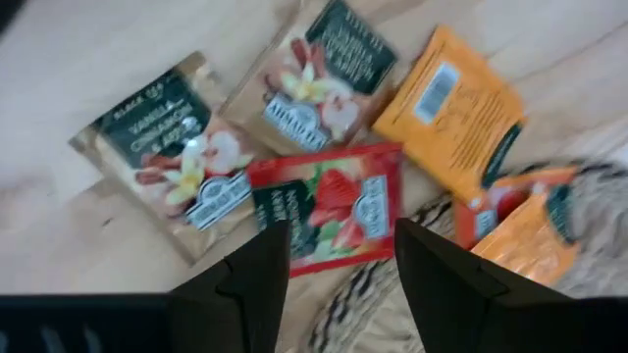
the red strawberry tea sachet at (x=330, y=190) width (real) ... 7.4 cm
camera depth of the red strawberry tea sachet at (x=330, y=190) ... 15.8 cm
